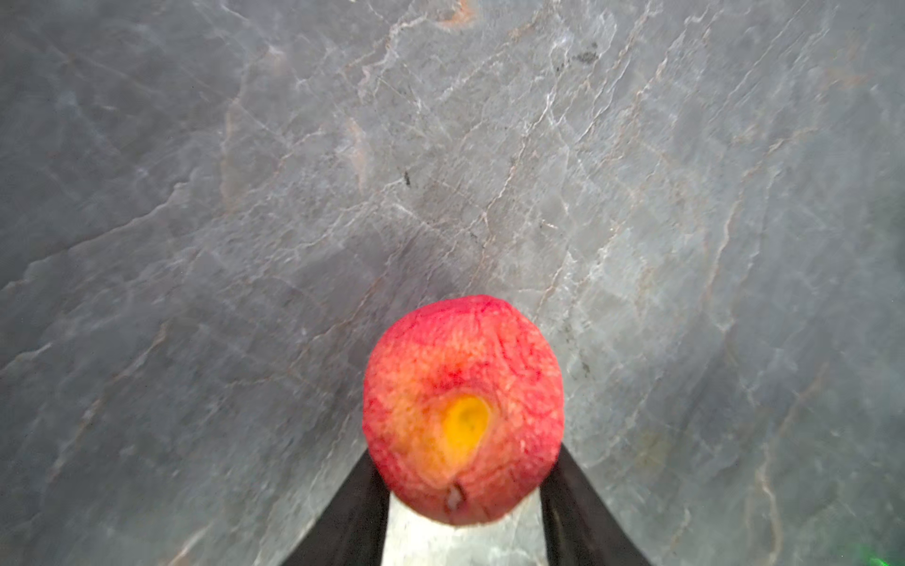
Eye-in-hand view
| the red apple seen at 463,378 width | 4.9 centimeters |
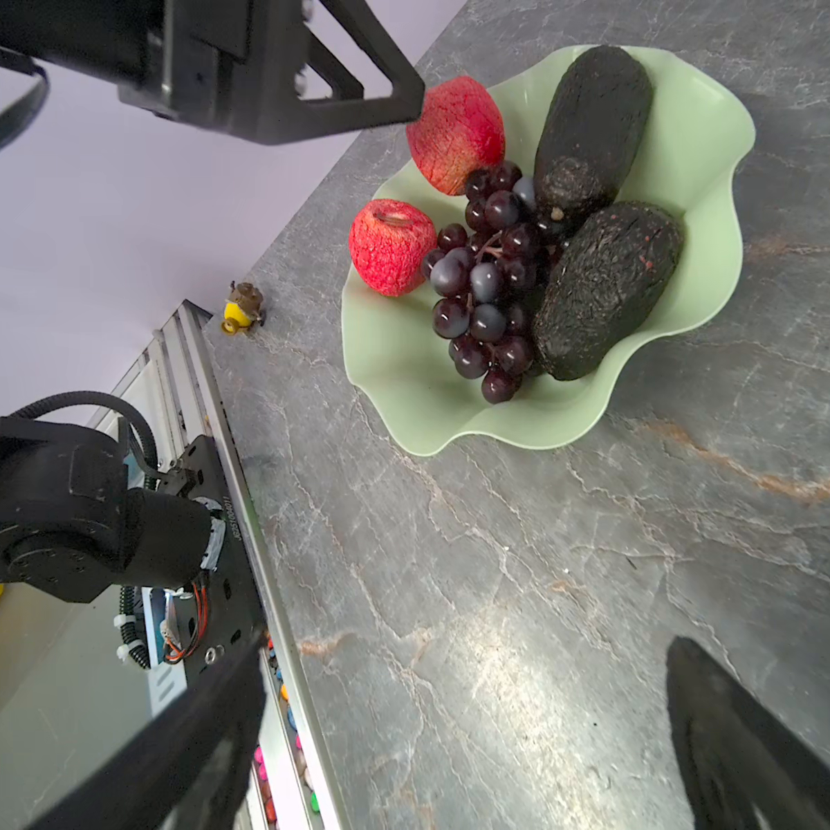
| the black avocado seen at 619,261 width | 4.5 centimeters |
